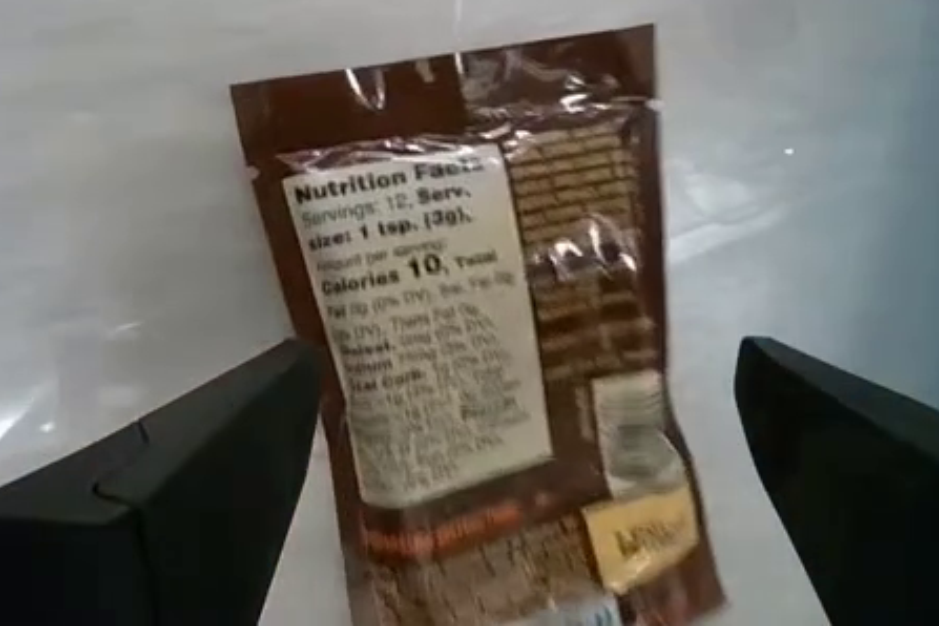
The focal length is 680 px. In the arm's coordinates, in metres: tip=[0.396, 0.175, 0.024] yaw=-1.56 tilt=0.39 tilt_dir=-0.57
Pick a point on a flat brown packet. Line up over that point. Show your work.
Flat brown packet: at (480, 293)
Spot straight below the gripper: (506, 354)
Offset right in the image ≈ -0.005 m
Offset up in the image ≈ 0.012 m
Image right, in the arm's axes = (cos(yaw), sin(yaw)) = (cos(-1.56), sin(-1.56)) = (0.011, -1.000)
Image up, in the arm's axes = (-sin(yaw), cos(yaw)) = (1.000, 0.011)
Move = offset right × image right + offset up × image up = -0.005 × (0.011, -1.000) + 0.012 × (1.000, 0.011) = (0.012, 0.005) m
Goal = tip + move = (0.396, 0.175) + (0.012, 0.005) = (0.408, 0.180) m
Length of the move = √(0.012² + 0.005²) = 0.013 m
Lined up before the move (within 0.02 m)? 0.013 < 0.02, so yes
